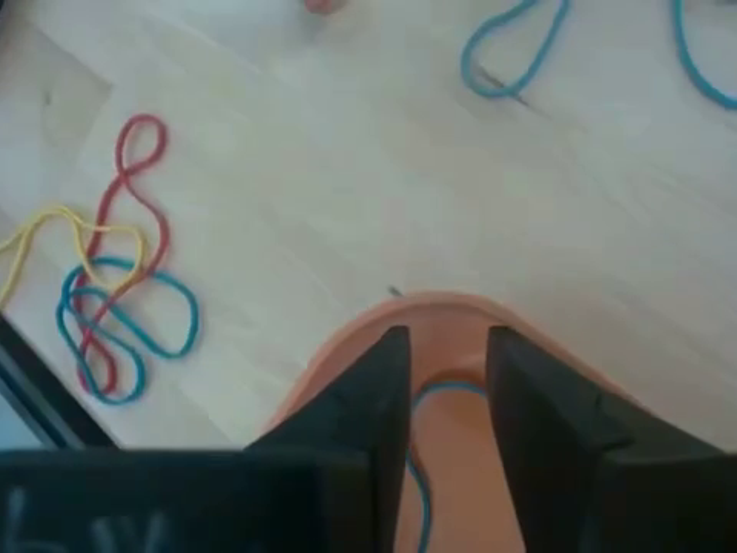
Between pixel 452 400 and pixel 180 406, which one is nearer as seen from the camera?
pixel 452 400

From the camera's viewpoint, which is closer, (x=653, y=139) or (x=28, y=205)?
(x=653, y=139)

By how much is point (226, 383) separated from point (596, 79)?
19.1 cm

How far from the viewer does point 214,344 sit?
228mm

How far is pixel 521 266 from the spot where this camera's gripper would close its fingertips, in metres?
0.082

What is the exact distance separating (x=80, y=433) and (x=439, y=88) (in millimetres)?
232

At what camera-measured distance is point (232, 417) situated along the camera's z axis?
0.221 m

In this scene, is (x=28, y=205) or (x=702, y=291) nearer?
(x=702, y=291)

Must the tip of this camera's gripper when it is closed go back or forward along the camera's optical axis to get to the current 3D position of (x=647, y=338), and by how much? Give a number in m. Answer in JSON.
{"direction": "forward", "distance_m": 0.052}

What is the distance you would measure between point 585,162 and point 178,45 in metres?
0.198

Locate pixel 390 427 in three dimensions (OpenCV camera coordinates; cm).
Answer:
(0.3, 2.2, 7.2)

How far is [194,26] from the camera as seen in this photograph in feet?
0.805

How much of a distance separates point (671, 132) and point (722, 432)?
0.099 metres

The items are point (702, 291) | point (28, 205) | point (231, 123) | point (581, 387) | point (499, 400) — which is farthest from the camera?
point (28, 205)

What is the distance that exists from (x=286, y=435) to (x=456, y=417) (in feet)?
0.417

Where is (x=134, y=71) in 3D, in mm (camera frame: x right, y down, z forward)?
(-117, -103, 258)

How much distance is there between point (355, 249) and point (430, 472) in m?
0.090

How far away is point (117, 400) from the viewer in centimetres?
24.6

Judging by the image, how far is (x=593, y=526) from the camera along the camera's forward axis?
62 mm

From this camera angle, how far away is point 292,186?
0.218 metres

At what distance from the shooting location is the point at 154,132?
25.0cm

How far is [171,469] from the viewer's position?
3.6 centimetres

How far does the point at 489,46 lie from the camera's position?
18.8 centimetres

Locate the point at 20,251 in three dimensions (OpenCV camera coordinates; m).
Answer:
(-0.185, -0.013, 0.279)

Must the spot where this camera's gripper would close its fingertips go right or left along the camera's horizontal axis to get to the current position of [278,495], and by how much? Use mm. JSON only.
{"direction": "left", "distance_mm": 24}

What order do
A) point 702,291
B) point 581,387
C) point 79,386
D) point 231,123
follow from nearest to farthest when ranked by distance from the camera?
point 581,387
point 702,291
point 231,123
point 79,386

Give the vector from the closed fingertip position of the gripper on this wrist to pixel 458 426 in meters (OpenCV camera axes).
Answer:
(0.014, 0.035, 0.071)
